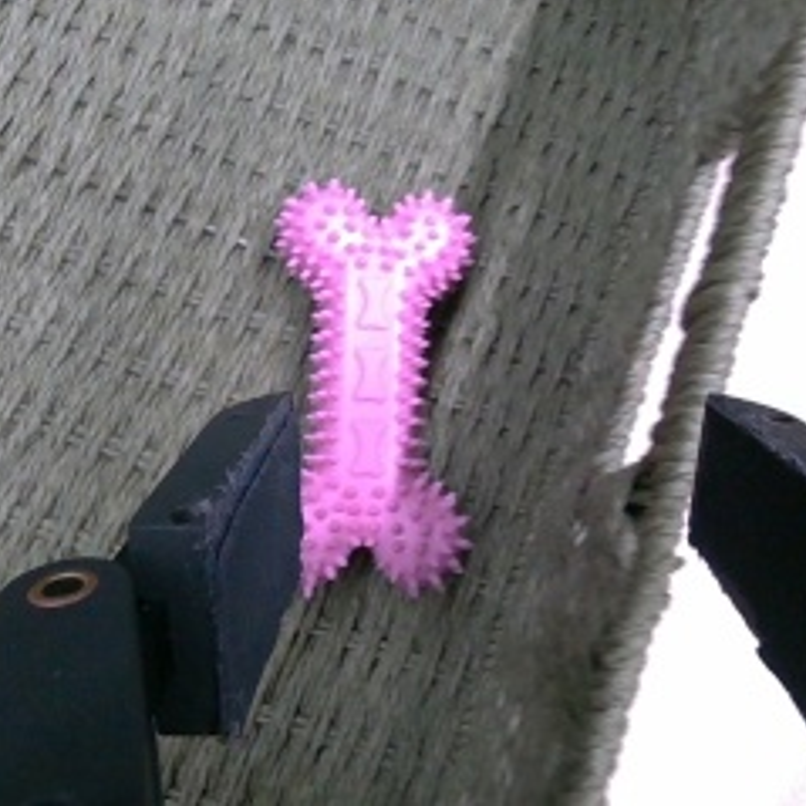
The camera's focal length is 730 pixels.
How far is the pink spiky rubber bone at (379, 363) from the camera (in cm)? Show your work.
Actual span ≈ 10.1 cm
Edge pixels: (375, 216), (386, 573)
Apparent span = √((386 - 375)² + (573 - 216)²) = 357 px
Depth = focal length × actual span / apparent span = 730 × 10.1 / 357 = 20.7 cm
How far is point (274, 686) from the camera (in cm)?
21.4
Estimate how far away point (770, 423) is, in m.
0.088
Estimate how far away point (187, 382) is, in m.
0.226
